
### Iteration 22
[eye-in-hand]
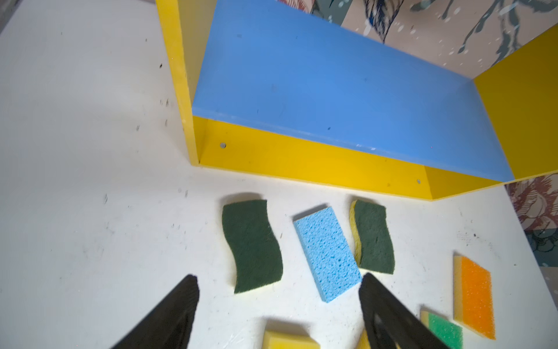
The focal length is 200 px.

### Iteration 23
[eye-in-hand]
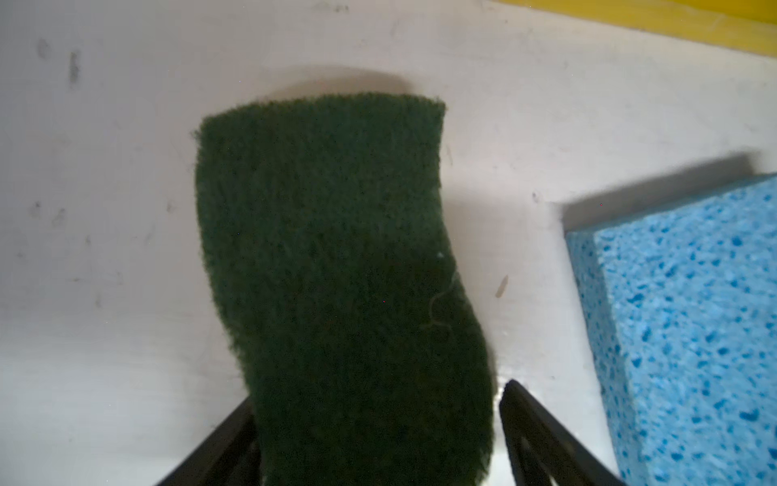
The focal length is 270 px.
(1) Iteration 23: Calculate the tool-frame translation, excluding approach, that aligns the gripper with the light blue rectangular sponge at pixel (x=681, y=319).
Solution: 9.5 centimetres right; 2.6 centimetres up
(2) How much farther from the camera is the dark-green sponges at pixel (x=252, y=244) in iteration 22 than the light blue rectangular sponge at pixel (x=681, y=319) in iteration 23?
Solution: 18.9 centimetres
